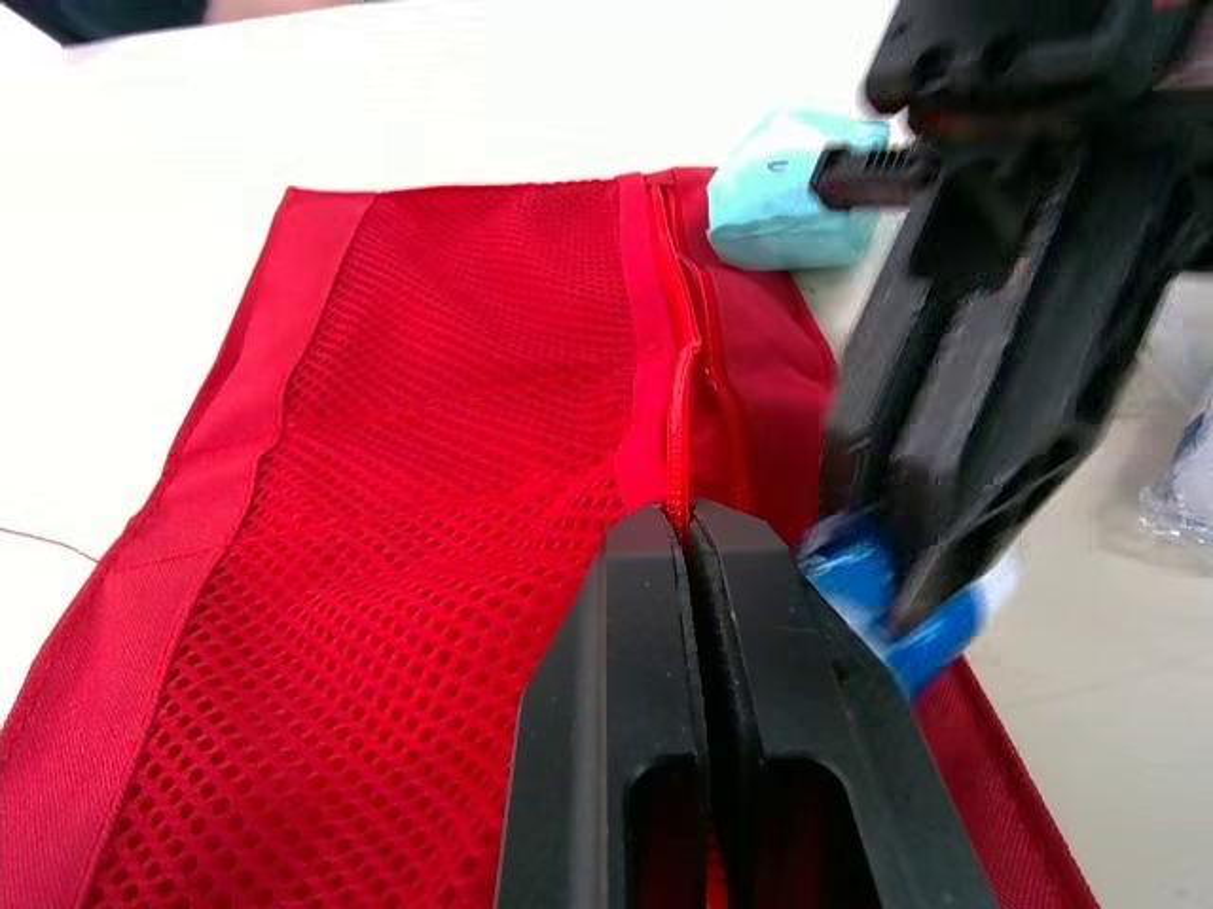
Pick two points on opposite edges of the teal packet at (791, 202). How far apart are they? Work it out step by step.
Actual size ≈ 4.5 cm
Endpoints: (782, 270), (805, 111)
Apparent size = √((805 − 782)² + (270 − 111)²) = 161 px
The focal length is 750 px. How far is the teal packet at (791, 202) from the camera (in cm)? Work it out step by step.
Distance from the camera = focal length × actual size ÷ apparent size = 750 × 4.5 ÷ 161 = 21.0 cm
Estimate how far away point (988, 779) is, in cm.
12.5
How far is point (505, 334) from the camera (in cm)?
20.3
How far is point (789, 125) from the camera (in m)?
0.209
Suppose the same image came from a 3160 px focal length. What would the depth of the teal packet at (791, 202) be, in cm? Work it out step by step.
Distance from the camera = focal length × actual size ÷ apparent size = 3160 × 4.5 ÷ 161 = 88.3 cm
